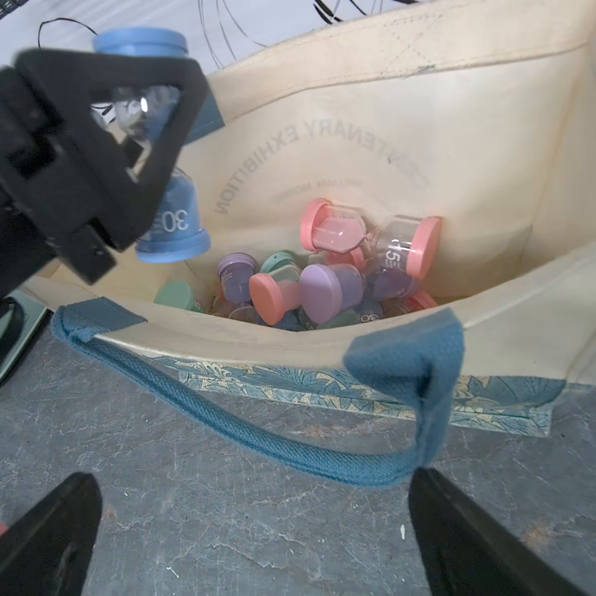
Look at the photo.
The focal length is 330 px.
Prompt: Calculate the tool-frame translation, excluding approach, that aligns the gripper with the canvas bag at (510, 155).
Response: Go 144 millimeters to the right and 71 millimeters up.

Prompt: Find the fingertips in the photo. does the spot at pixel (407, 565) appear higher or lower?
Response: In the photo, the spot at pixel (407, 565) appears lower than the fingertips.

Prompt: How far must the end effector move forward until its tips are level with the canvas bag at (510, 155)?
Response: 141 millimeters more.

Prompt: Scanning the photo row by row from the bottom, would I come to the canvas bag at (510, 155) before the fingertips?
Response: No.

